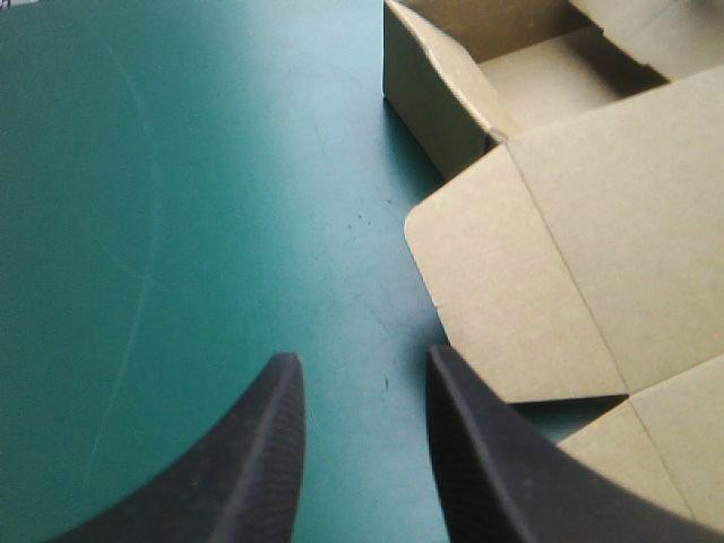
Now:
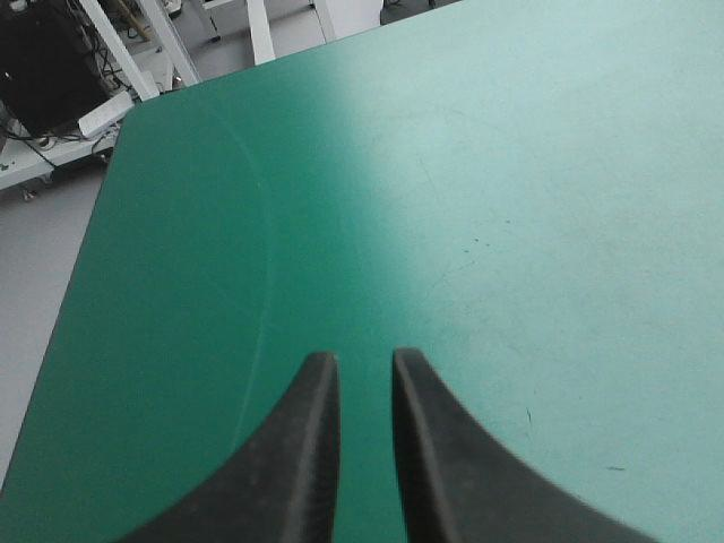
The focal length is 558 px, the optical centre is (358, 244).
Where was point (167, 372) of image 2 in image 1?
[41, 327]
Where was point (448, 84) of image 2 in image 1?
[348, 45]
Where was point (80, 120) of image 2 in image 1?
out of view
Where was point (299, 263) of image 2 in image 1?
[185, 221]
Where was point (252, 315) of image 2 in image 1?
[134, 272]
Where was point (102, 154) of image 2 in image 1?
out of view
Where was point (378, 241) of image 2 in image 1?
[267, 207]
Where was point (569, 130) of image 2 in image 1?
hidden
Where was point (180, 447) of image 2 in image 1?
[55, 403]
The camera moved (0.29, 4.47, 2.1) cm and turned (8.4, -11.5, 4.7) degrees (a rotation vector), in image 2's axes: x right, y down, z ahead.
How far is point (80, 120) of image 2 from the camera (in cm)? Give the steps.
Match in image 1: out of view, so can't triangulate
Depth by eye ≈ 212.4 cm
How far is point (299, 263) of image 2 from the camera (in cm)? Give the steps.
Match in image 1: (185, 221)
Lens distortion: small
Corrected for the turn = (185, 221) rotated by (-8.4, 11.5, -4.7) degrees = (303, 312)
Shift in y = 312 − 263 = 49 px
Pixels from centre = 312 − 244 = 68 px
Depth = (focal length × move down − pixels from centre × move ahead) ÷ shift = (558 × 4.47 − 68 × 2.1) ÷ 49 = (2494.26 − 142.8) ÷ 49 = 2351.46 ÷ 49 = 48.0 cm
